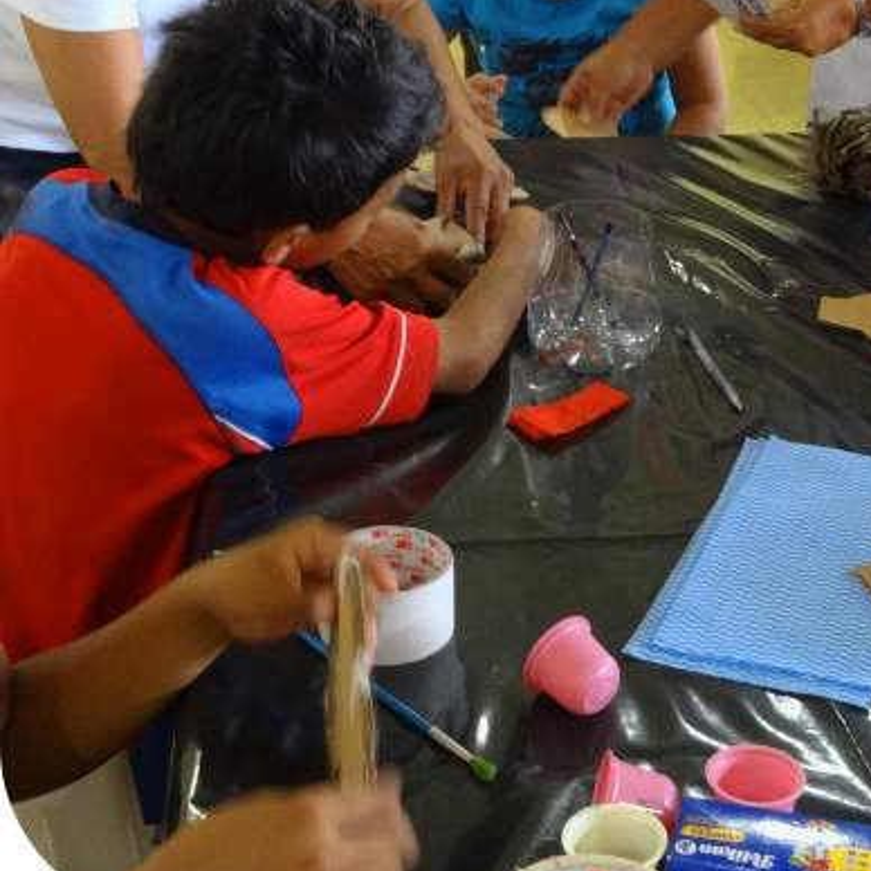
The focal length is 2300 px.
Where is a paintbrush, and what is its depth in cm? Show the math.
Location: (416, 719)
Endpoints: (297, 631), (494, 777)
Apparent size = √((494 - 297)² + (777 - 631)²) = 245 px
Actual size ≈ 16.1 cm
Distance = focal length × actual size / apparent size = 2300 × 16.1 / 245 = 151.1 cm
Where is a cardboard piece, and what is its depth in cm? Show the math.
Location: (351, 683)
Endpoints: (349, 553), (353, 789)
Apparent size = √((353 - 349)² + (789 - 553)²) = 236 px
Actual size ≈ 14.2 cm
Distance = focal length × actual size / apparent size = 2300 × 14.2 / 236 = 138.4 cm
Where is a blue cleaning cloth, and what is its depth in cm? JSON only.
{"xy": [800, 573], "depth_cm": 171.2}
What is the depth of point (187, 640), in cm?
156.8
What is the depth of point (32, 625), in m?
1.846
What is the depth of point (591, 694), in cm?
155.7
